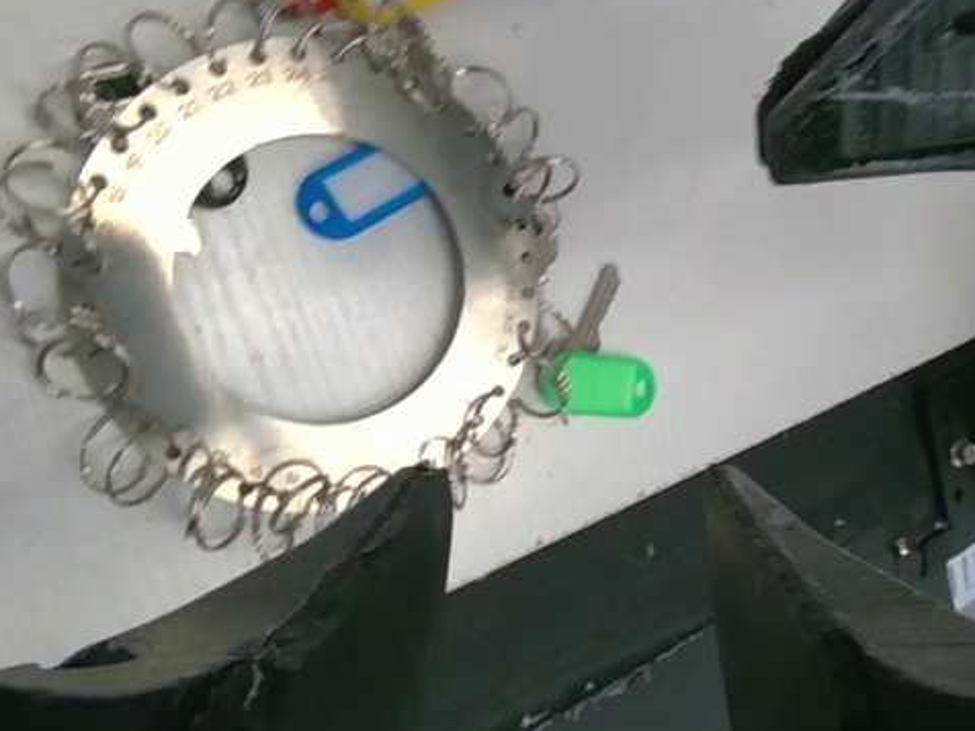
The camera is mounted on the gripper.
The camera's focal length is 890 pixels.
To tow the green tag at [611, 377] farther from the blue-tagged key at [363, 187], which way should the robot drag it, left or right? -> right
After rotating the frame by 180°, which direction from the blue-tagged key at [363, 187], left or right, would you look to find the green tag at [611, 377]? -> left
